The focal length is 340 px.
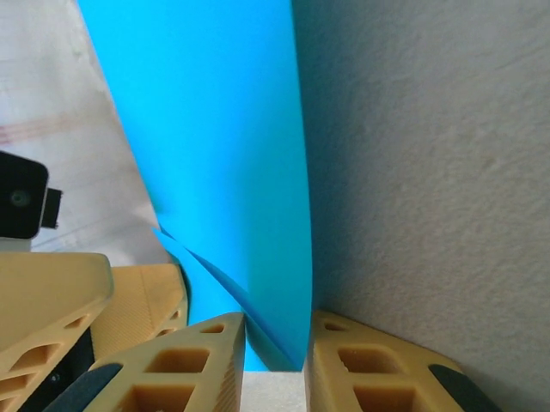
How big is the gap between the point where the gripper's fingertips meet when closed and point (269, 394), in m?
0.062

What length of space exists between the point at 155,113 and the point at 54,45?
0.372 feet

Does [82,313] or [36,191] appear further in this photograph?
[36,191]

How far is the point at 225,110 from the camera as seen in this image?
8.2 centimetres

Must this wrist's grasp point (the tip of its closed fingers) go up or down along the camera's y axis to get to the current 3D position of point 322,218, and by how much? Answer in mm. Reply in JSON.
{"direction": "up", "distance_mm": 31}

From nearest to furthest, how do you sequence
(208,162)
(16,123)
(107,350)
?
(208,162) < (107,350) < (16,123)

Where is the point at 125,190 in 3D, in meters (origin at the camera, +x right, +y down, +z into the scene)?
(-0.078, -0.007, 0.178)

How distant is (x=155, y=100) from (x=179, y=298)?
79 millimetres

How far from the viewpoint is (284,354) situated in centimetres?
9.4

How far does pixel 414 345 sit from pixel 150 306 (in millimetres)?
108

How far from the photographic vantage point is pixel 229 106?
8.1 cm

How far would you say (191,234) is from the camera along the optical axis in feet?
0.402

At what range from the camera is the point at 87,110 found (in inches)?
6.90

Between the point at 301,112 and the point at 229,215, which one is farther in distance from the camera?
the point at 229,215

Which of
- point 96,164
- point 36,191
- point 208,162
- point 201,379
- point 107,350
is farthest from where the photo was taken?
point 96,164

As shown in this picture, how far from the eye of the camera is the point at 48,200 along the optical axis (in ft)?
0.610

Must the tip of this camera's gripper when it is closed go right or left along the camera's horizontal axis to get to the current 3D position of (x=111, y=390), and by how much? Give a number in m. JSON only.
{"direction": "left", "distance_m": 0.028}

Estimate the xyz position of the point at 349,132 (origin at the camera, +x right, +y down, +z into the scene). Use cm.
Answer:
(1.4, -1.3, 6.3)

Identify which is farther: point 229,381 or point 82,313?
point 82,313

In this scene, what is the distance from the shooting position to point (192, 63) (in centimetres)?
8.5

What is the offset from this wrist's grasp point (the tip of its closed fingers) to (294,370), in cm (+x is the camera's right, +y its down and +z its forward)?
(0.5, 1.2, -0.2)

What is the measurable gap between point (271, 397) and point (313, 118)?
0.119 metres

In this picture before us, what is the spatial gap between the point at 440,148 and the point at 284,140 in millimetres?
31

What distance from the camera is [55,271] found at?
102mm

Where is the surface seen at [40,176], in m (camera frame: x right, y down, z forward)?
(-0.125, -0.015, 0.180)

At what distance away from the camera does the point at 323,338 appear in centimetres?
7.4
